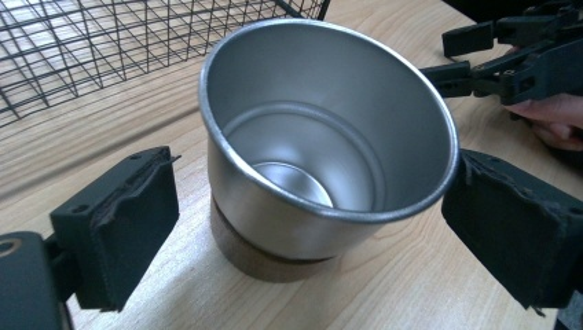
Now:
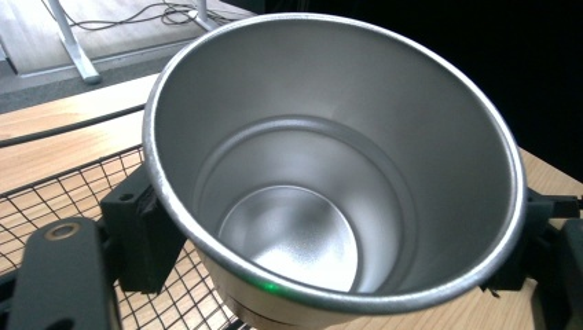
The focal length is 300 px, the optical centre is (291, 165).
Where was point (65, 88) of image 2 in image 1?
out of view
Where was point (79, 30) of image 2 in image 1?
out of view
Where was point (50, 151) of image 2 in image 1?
out of view
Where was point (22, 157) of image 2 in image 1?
out of view
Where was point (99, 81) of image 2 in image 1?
out of view
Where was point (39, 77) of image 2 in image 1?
out of view
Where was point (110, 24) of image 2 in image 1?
out of view
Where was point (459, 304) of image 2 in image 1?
hidden
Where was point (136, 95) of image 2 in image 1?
out of view
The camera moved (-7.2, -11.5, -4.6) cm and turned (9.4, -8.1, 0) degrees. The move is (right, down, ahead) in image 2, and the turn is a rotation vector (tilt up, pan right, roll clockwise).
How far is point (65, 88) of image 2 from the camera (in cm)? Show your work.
Same point in image 1: out of view, so can't triangulate
Depth by eye ~ 136.5 cm
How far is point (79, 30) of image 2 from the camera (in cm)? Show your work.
Same point in image 1: out of view, so can't triangulate
Depth by eye ~ 162.1 cm
